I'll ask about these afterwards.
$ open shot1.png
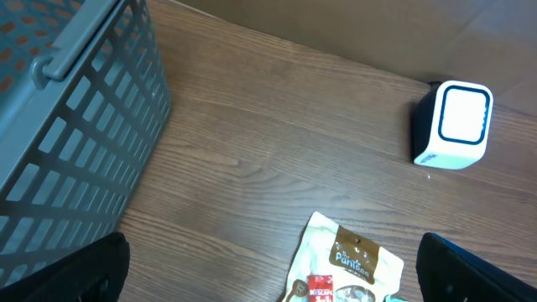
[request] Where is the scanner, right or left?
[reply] right
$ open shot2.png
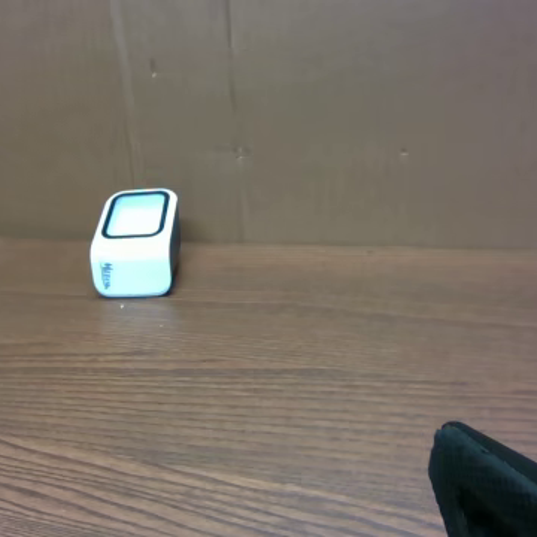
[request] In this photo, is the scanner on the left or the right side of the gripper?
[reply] left
